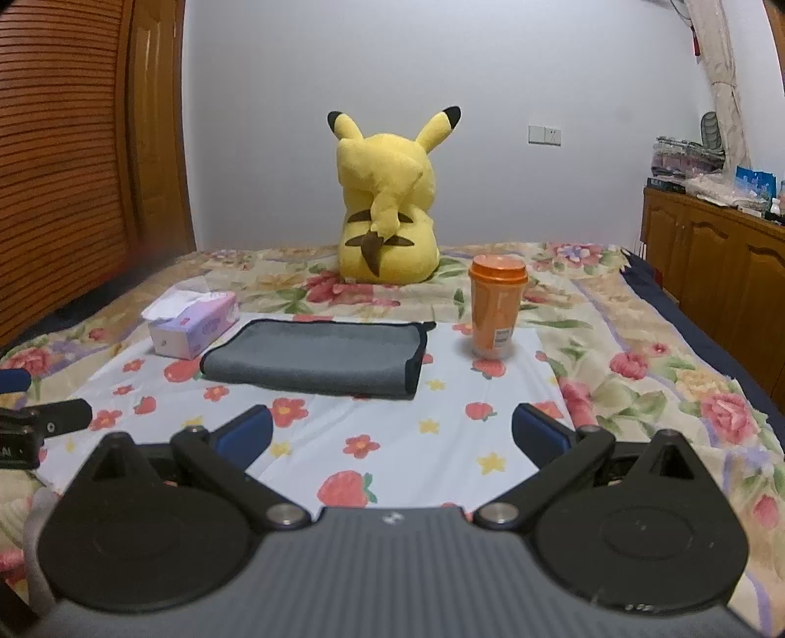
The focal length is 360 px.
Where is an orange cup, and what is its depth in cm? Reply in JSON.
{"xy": [500, 278], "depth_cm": 45.2}
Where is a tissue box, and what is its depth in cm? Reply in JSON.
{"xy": [181, 337], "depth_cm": 49.3}
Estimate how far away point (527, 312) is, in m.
0.68
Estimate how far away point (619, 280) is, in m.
0.83
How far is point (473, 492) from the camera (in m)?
0.29
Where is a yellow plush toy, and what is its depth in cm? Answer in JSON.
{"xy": [385, 173], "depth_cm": 72.6}
